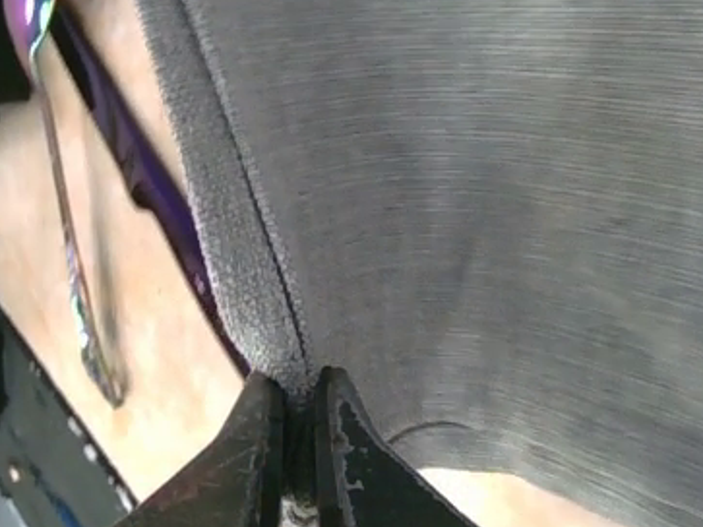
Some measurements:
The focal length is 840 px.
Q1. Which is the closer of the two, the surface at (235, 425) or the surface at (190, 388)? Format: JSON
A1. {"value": "surface at (235, 425)"}

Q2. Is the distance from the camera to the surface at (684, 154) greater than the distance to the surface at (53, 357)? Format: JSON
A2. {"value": false}

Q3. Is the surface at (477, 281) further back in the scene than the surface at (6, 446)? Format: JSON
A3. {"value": false}

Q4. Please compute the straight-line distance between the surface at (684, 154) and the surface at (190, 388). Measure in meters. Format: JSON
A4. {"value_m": 0.187}

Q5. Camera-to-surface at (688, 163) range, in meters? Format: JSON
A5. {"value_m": 0.139}

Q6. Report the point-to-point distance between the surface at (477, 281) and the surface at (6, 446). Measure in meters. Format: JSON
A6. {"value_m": 0.370}

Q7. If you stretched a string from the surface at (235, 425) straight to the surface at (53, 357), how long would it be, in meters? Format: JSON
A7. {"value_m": 0.296}

